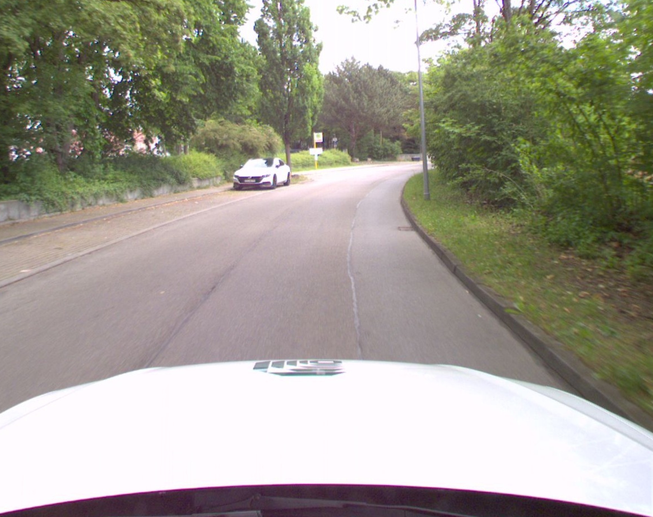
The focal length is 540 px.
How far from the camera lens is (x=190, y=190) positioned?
22.8 meters

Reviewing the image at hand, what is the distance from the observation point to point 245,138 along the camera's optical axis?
32.9 meters

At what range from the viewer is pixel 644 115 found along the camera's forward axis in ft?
20.0

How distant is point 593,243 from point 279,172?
18699 millimetres

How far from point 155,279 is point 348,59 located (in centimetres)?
7123

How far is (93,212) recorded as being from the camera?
14.2m

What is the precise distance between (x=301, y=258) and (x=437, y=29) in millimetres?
11156

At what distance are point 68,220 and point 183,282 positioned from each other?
276 inches

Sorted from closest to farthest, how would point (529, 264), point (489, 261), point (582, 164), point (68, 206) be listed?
point (529, 264) → point (489, 261) → point (582, 164) → point (68, 206)

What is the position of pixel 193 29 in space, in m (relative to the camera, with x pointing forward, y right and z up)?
(11.36, -3.01, 5.02)

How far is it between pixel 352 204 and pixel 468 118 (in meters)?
4.29

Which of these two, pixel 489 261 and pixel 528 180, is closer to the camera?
pixel 489 261

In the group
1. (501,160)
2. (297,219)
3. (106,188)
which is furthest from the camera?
(106,188)

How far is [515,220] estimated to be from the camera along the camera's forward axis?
10.1m

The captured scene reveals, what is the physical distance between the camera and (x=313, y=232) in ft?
35.5

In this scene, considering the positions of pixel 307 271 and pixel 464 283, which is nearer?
pixel 464 283

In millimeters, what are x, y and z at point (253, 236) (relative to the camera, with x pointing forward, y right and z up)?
(10294, -1402, 429)

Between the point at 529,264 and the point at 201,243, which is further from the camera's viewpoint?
the point at 201,243

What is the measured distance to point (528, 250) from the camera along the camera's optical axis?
295 inches

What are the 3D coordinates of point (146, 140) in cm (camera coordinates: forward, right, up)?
(2337, -811, 517)

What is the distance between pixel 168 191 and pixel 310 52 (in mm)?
12937

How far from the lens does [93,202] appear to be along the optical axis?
15.7 m

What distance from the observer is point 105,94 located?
71.6 ft
